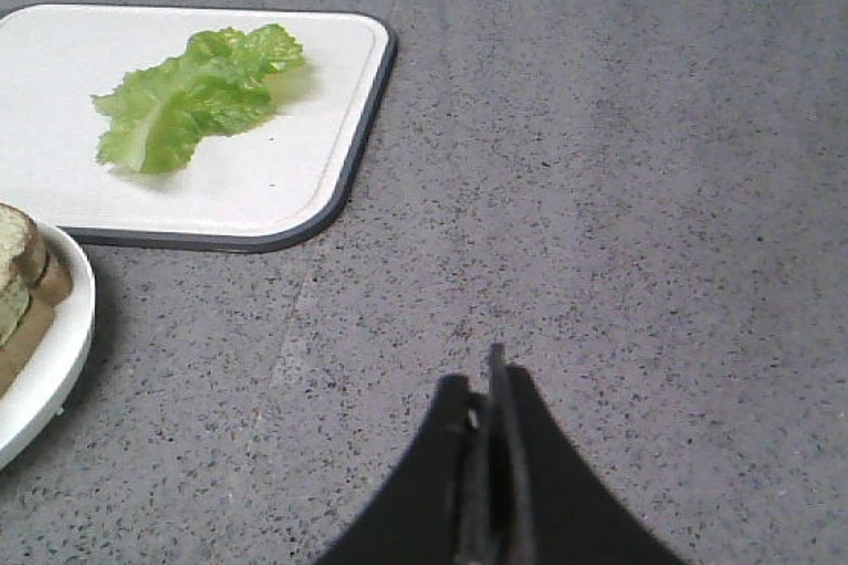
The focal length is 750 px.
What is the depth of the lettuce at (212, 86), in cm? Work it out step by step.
Real size ≈ 14.2 cm
Edges: (96, 152), (295, 41)
Size in the image = sqrt((295 - 96)^2 + (152 - 41)^2) = 228 px
Distance from the camera = focal length * real size / size in the image = 750 * 14.2 / 228 = 46.7 cm
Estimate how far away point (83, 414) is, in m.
0.335
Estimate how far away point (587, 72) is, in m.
0.515
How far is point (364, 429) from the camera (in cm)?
32.5
